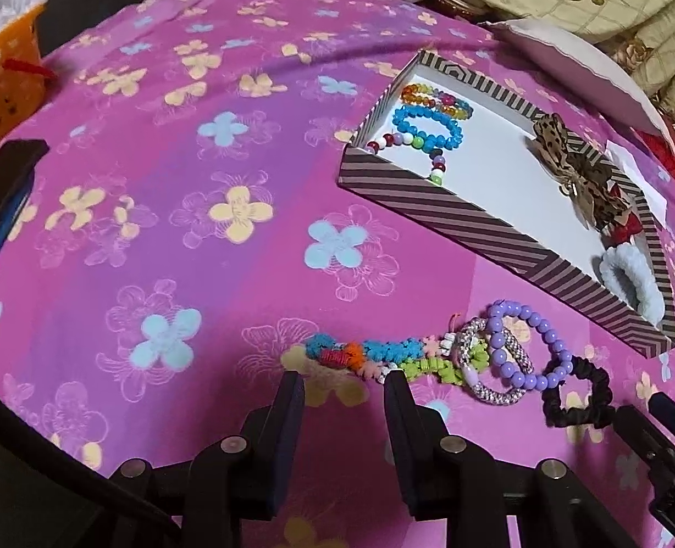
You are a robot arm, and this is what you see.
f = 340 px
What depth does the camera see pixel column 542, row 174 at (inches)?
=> 11.5
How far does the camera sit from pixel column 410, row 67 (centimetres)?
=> 29.0
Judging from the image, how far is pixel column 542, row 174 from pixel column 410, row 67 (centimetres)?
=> 17.3
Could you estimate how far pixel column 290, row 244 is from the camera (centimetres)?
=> 19.8
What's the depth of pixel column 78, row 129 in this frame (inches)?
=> 8.5
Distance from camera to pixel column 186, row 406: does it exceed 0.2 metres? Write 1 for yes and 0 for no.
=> 0
